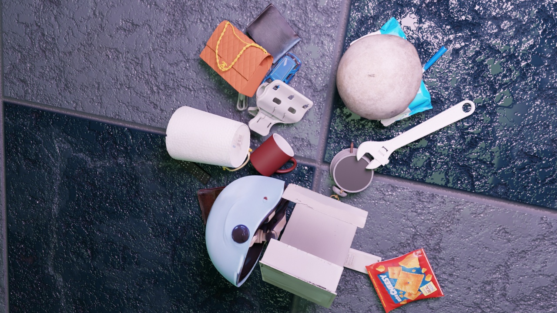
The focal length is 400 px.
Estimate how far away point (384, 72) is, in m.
0.77
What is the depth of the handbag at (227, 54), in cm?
92.9
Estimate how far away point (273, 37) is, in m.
0.93
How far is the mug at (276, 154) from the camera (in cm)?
98.3
